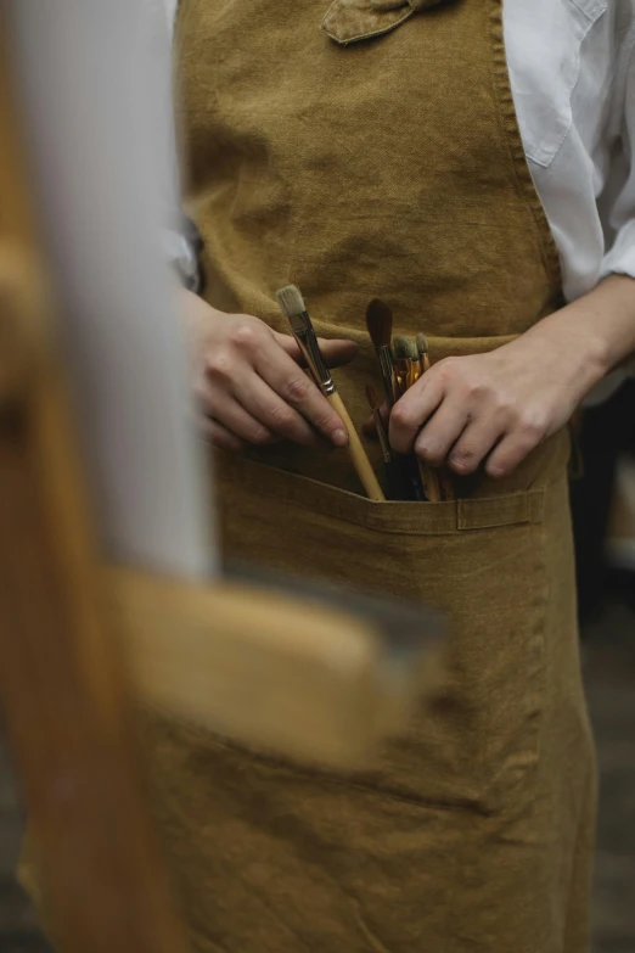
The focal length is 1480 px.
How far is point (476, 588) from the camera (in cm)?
111.0
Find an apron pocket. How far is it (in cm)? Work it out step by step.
Position in the image: (436, 577)
Opposite edges: (222, 455), (535, 762)
Span in pixels = √((535 - 222)² + (762 - 455)²) = 438 px
True span ≈ 33.4 cm
Distance from the camera = focal length × true span / span in pixels = 1480 × 33.4 / 438 = 112.9 cm
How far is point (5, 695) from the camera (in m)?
0.743
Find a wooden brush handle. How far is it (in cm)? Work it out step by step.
Position in the image: (358, 452)
Opposite edges: (333, 393), (377, 499)
Span in pixels = √((377 - 333)² + (499 - 393)²) = 115 px
True span ≈ 8.4 cm
Distance from the camera = focal length × true span / span in pixels = 1480 × 8.4 / 115 = 108.1 cm
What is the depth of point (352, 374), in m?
1.136
